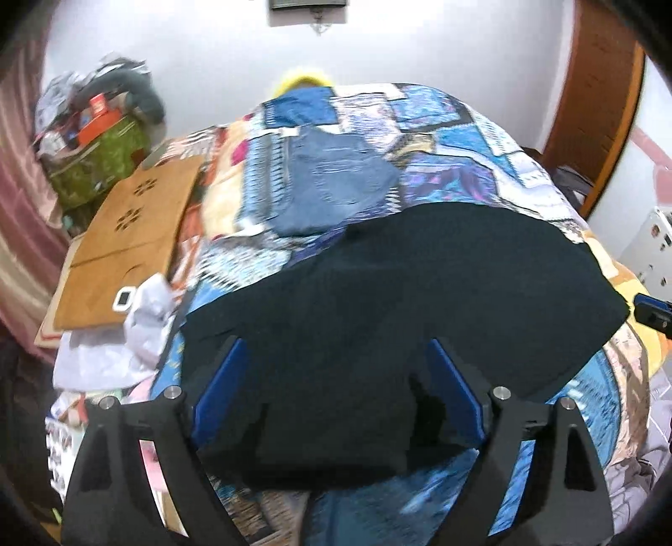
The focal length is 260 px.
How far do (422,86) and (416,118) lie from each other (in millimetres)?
166

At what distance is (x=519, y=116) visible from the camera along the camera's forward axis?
4.878ft

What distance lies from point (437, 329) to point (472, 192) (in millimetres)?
286

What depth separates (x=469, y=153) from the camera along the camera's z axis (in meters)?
0.402

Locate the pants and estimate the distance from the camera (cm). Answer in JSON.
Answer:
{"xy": [419, 294], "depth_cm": 19.2}

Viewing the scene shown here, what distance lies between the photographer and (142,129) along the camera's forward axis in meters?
1.037

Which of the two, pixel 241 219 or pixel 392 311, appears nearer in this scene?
pixel 392 311

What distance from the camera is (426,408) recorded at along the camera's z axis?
0.440 feet

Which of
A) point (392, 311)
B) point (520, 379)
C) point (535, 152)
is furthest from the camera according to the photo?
point (535, 152)

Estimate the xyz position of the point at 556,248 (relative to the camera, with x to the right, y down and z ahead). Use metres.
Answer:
(0.243, -0.025, 0.208)

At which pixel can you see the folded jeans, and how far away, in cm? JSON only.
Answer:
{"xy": [336, 189], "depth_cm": 45.1}

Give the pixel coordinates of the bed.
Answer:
(461, 139)

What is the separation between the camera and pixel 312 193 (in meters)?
0.444

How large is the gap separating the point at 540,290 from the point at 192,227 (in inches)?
22.36

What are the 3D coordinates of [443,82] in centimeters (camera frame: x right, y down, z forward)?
(71.4, -125.2, 127.5)

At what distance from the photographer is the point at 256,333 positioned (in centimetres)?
22.3

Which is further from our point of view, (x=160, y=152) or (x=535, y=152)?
(x=535, y=152)

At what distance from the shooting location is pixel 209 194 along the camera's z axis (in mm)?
458

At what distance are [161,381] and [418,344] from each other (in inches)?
11.20

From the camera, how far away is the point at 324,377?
0.173m
